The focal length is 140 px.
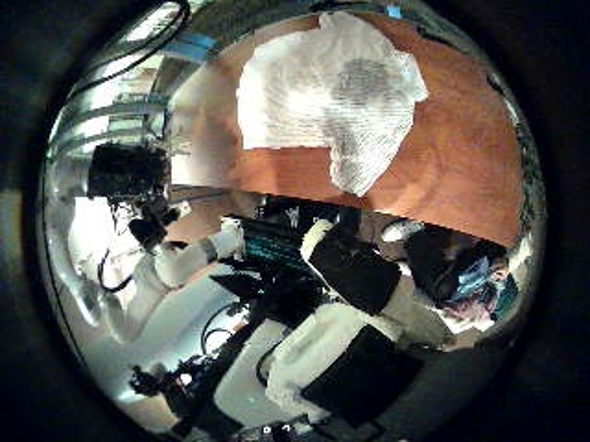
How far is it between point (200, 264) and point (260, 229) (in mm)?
238

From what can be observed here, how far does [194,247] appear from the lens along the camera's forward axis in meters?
0.398

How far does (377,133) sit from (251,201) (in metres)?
1.276

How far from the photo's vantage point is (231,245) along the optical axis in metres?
0.501

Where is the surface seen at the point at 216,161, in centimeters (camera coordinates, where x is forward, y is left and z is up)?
(43.5, 25.9, 19.8)

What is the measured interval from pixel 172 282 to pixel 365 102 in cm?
66.4

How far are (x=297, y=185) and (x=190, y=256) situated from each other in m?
0.390

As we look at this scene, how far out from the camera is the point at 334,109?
0.232 metres

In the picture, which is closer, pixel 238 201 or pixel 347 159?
pixel 347 159

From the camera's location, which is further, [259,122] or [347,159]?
[259,122]

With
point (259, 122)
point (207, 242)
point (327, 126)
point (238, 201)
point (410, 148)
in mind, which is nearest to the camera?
point (410, 148)

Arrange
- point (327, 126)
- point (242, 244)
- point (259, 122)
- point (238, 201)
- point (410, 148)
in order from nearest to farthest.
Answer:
point (410, 148), point (327, 126), point (259, 122), point (242, 244), point (238, 201)

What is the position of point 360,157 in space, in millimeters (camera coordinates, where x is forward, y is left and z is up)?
(243, -138, 118)

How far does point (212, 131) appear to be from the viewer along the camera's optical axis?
0.412 m

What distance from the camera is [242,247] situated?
54.7cm

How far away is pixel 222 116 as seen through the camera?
376 millimetres

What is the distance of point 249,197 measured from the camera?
136.4 cm

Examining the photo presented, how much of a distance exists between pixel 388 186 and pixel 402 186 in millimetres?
30

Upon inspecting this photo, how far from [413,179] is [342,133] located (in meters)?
0.169

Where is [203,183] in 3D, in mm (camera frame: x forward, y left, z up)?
(505, 353, 140)

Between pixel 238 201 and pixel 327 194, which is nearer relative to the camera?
pixel 327 194

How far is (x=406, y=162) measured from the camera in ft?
0.667

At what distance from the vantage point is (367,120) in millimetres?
214
